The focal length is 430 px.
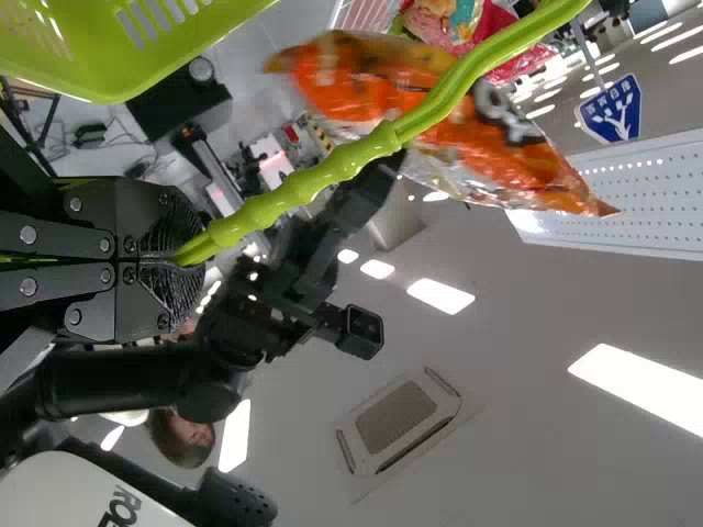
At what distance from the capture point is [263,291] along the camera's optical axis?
34.3 centimetres

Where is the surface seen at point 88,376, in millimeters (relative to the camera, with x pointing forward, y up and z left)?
(429, -117, 263)

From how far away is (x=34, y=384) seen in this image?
418mm

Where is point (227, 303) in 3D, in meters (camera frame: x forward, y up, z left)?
(0.358, -0.037, 0.102)

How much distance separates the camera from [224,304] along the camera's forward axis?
36.0 centimetres

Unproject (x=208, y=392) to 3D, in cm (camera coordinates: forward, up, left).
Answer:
(41.9, -13.0, 13.9)

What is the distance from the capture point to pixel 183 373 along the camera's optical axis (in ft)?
1.396

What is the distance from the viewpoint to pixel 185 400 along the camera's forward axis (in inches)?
16.69

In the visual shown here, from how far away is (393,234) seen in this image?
6355 mm

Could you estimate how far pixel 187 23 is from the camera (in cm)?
35.3

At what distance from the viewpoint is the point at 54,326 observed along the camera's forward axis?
0.135 meters

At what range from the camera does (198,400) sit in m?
0.423
